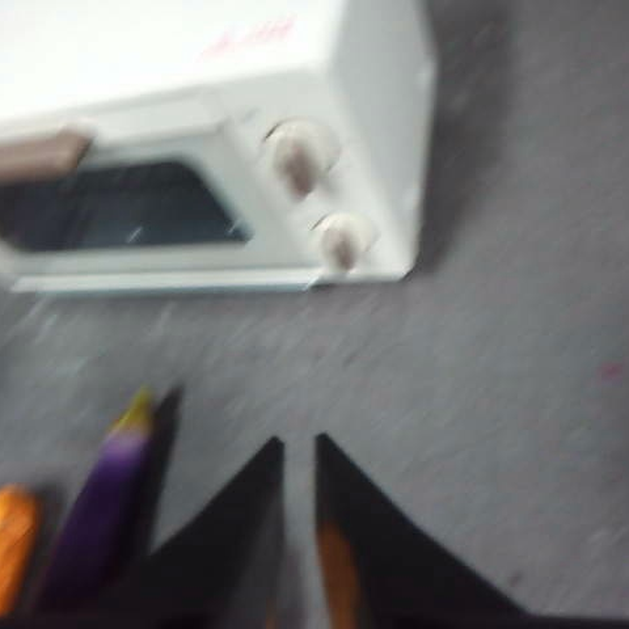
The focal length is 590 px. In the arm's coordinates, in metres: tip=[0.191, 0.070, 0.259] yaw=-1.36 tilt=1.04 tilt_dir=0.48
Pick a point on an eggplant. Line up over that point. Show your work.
Eggplant: pixel (104, 505)
Spot straight below the gripper: (486, 618)
Gap right in the image ~ -0.220 m
Gap up in the image ~ 0.070 m
Image right, in the arm's axes = (cos(yaw), sin(yaw)) = (cos(-1.36), sin(-1.36)) = (0.209, -0.978)
Image up, in the arm's axes = (-sin(yaw), cos(yaw)) = (0.978, 0.209)
Move = gap right * image right + gap up * image up = -0.220 * (0.209, -0.978) + 0.070 * (0.978, 0.209) = (0.022, 0.230) m
Target = tip + move = (0.191, 0.070) + (0.022, 0.230) = (0.213, 0.300) m
Distance to move = sqrt(0.022**2 + 0.230**2) = 0.231 m
Lined up to begin with (within 0.02 m)? 0.231 >= 0.02, so no
